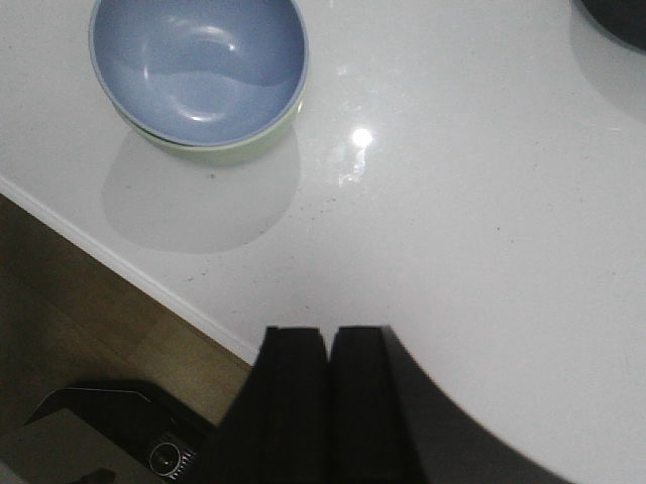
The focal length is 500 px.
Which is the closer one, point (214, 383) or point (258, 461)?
point (258, 461)

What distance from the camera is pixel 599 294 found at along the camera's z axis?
0.34 m

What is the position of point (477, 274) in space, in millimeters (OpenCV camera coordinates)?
(109, 31, 343)

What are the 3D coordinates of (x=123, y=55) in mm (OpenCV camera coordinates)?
(-133, -119, 341)

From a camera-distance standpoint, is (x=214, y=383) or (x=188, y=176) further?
(x=214, y=383)

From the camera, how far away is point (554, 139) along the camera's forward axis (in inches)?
15.14

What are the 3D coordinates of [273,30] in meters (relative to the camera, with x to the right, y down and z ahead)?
(-0.034, -0.145, 0.363)

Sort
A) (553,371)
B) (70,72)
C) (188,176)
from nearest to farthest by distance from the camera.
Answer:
(553,371) < (188,176) < (70,72)

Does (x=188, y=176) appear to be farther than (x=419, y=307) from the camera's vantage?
Yes

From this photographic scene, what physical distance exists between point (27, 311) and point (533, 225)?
3.478 feet

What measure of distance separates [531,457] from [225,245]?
9.24 inches

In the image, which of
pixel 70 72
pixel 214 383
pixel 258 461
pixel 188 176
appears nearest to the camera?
pixel 258 461

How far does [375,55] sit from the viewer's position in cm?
40.9

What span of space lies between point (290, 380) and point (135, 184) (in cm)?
30.2

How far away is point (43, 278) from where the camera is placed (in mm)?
1091

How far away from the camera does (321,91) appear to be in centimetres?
39.5

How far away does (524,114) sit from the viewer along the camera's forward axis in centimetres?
39.2

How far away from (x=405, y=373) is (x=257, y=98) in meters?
0.31

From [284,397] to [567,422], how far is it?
0.29m

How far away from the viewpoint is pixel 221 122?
372 mm

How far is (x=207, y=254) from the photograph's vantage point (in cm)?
34.2

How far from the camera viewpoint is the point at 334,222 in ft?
1.16

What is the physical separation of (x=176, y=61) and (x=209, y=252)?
0.484 feet
